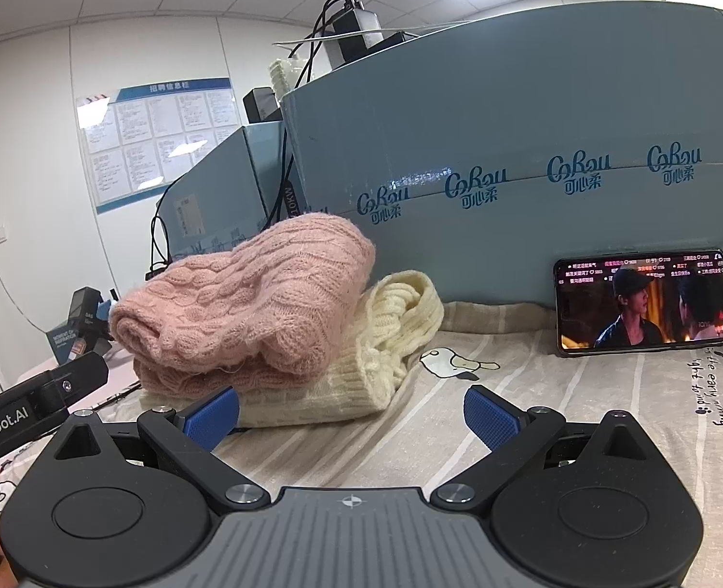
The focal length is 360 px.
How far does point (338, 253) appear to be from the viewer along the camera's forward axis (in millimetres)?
240

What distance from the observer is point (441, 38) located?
238 mm

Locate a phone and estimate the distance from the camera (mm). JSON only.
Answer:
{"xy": [641, 302], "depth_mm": 217}

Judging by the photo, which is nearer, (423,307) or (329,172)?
(423,307)

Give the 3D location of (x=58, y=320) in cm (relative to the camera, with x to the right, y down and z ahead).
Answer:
(-163.9, 13.2, 143.8)

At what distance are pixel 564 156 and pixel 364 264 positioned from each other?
17.7cm

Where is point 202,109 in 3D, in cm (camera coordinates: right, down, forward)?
(-109.9, -130.9, 212.2)

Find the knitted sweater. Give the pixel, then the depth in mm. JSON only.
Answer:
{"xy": [246, 290], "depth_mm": 254}

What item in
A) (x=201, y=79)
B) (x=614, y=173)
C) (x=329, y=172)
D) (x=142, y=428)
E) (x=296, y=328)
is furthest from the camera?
(x=201, y=79)

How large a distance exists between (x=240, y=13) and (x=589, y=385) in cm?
333.8

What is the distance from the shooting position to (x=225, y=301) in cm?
26.4

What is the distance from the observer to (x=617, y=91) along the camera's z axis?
7.42 inches

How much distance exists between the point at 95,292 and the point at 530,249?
2.180ft

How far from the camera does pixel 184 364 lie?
229mm

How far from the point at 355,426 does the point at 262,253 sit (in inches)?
5.63

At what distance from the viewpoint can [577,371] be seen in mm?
220

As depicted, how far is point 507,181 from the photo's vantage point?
260mm

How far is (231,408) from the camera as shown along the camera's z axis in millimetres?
121

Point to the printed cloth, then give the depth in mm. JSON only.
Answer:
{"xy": [579, 392], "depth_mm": 196}

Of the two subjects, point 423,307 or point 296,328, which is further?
point 423,307
